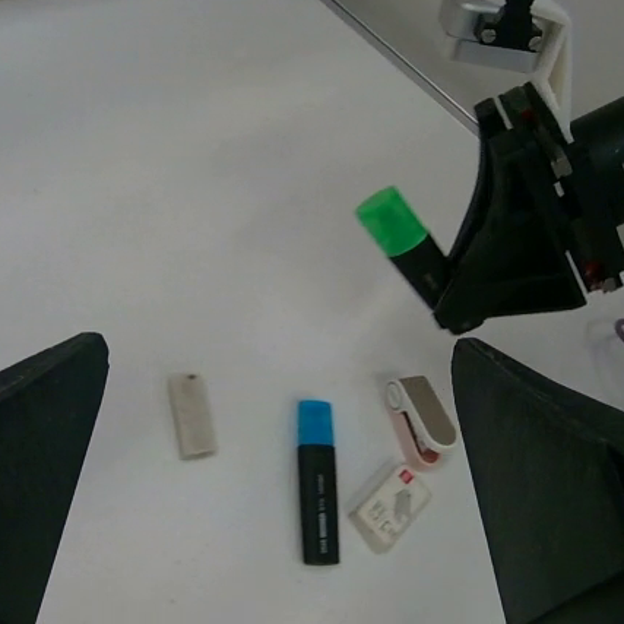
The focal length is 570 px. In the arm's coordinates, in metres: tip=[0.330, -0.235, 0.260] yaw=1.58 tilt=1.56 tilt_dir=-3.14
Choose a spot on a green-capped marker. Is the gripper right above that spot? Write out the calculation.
Green-capped marker: pixel (387, 218)
Going straight down, the gripper lands at: (148, 556)
Offset right in the picture ~ 0.076 m
Offset up in the picture ~ 0.131 m
Picture right, in the arm's axes = (cos(yaw), sin(yaw)) = (cos(1.58), sin(1.58)) = (-0.009, 1.000)
Picture up, in the arm's axes = (-sin(yaw), cos(yaw)) = (-1.000, -0.009)
Move = offset right * picture right + offset up * picture up = 0.076 * (-0.009, 1.000) + 0.131 * (-1.000, -0.009) = (-0.132, 0.075) m
Goal = tip + move = (0.330, -0.235) + (-0.132, 0.075) = (0.198, -0.160) m
Distance to move = sqrt((-0.132)**2 + 0.075**2) = 0.152 m
Lined up (within 0.02 m)? 0.152 >= 0.02, so no
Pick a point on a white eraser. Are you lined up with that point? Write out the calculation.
White eraser: pixel (190, 405)
Going straight down, the gripper lands at: (148, 556)
Offset right in the picture ~ 0.011 m
Offset up in the picture ~ 0.090 m
Picture right, in the arm's axes = (cos(yaw), sin(yaw)) = (cos(1.58), sin(1.58)) = (-0.009, 1.000)
Picture up, in the arm's axes = (-sin(yaw), cos(yaw)) = (-1.000, -0.009)
Move = offset right * picture right + offset up * picture up = 0.011 * (-0.009, 1.000) + 0.090 * (-1.000, -0.009) = (-0.090, 0.010) m
Goal = tip + move = (0.330, -0.235) + (-0.090, 0.010) = (0.240, -0.225) m
Distance to move = sqrt((-0.090)**2 + 0.010**2) = 0.091 m
Lined up (within 0.02 m)? 0.091 >= 0.02, so no
